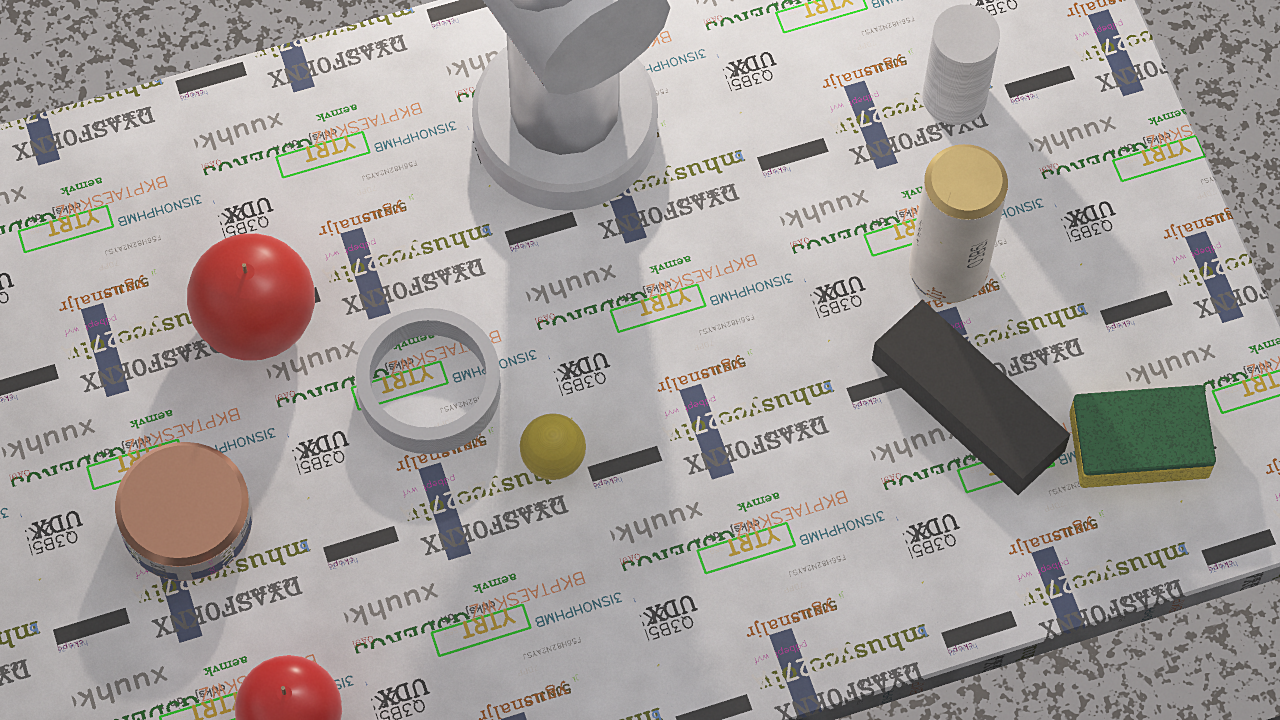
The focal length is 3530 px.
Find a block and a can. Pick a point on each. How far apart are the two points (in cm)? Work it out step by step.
Block: pixel (970, 397), depth: about 228.6 cm
Can: pixel (183, 511), depth: about 224.2 cm
Difference in the image plane: about 50.9 cm
Depth difference = 228.6 - 224.2 = 4.4 cm
Total distance = sqrt(difference in the image plane^2 + depth difference^2) = sqrt(50.9^2 + 4.4^2) = 51.1 cm
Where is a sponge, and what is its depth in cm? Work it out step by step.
Position in the image: (1142, 436)
Edge pixels: (1073, 441), (1211, 431)
Size in the image = sqrt((1211 - 1073)^2 + (441 - 431)^2) = 138 px
Real size: about 8.9 cm
Distance = focal length * real size / size in the image = 3530 * 8.9 / 138 = 227.7 cm
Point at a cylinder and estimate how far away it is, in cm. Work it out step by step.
Position in the image: (960, 64)
Edge pixels: (928, 58), (992, 70)
Size in the image = sqrt((992 - 928)^2 + (70 - 58)^2) = 65 px
Real size: about 4.3 cm
Distance = focal length * real size / size in the image = 3530 * 4.3 / 65 = 233.5 cm
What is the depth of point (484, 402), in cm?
228.7
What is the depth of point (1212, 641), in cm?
313.2
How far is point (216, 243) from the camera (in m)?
2.296
